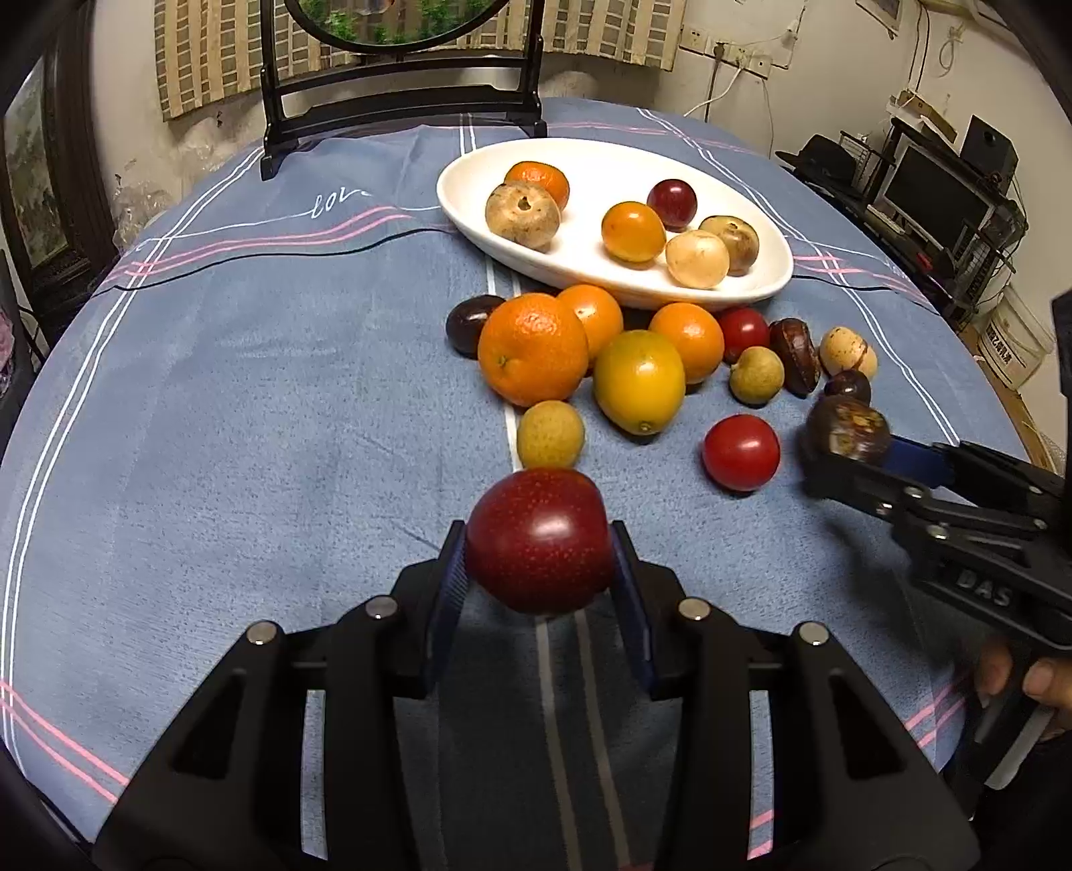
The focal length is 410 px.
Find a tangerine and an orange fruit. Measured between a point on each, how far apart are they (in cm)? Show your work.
Tangerine: at (549, 177), depth ≈ 23.4 cm
Orange fruit: at (534, 343), depth ≈ 14.6 cm
Offset across the image ≈ 13.3 cm
Depth offset = 23.4 - 14.6 = 8.8 cm
Distance = √(offset across the image² + depth offset²) = √(13.3² + 8.8²) = 15.9 cm
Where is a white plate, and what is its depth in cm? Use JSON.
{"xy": [604, 173], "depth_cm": 31.9}
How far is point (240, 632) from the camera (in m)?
0.102
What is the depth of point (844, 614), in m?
0.121
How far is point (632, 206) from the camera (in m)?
0.215
